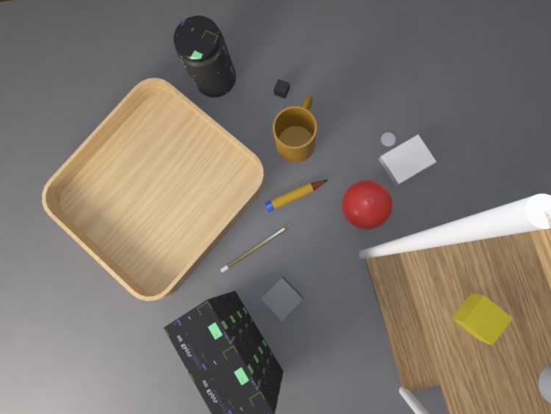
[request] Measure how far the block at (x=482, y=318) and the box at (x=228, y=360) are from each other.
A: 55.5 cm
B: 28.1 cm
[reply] B
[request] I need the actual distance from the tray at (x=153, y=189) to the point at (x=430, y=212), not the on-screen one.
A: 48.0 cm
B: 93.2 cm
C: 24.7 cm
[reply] A
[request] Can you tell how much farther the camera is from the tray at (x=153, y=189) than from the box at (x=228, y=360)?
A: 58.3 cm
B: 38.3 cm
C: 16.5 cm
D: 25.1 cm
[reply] D
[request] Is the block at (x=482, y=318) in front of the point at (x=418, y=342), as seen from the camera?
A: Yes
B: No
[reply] A
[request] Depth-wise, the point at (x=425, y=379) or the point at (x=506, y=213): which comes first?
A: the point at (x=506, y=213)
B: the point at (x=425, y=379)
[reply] A
